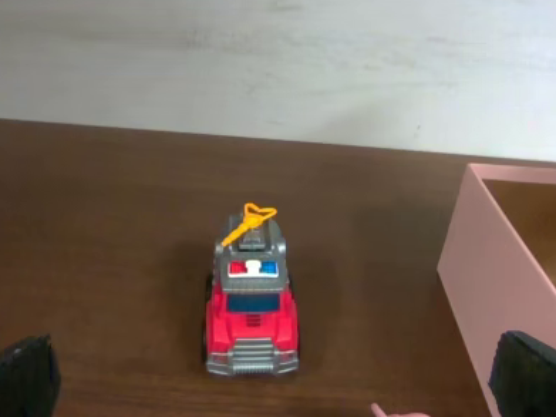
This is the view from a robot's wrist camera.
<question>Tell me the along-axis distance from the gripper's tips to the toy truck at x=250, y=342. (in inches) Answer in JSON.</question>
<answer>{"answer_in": 5.5}</answer>
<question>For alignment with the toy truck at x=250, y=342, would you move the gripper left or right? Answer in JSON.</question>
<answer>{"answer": "left"}</answer>
